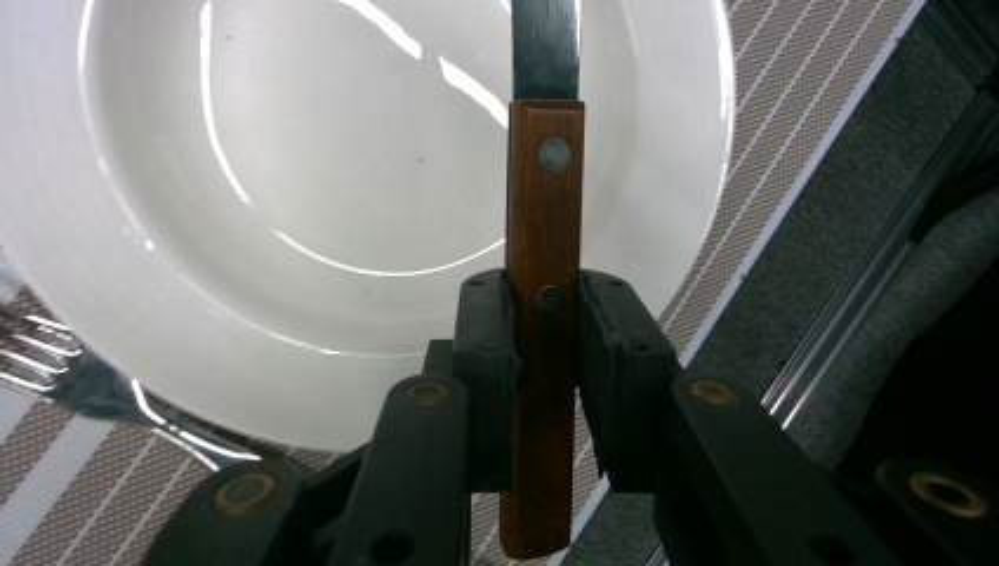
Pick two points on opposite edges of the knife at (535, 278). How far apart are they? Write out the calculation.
Physical span ≈ 1.2 cm
Edges: (506, 278), (577, 280)
Span in pixels = √((577 − 506)² + (280 − 278)²) = 71 px
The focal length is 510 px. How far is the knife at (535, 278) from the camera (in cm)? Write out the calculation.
Distance from the camera = focal length × physical span / span in pixels = 510 × 1.2 / 71 = 8.6 cm
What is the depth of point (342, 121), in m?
0.170
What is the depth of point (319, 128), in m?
0.169
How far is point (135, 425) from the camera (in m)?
0.162
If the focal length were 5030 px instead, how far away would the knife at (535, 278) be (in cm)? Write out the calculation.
Distance from the camera = focal length × physical span / span in pixels = 5030 × 1.2 / 71 = 85.0 cm
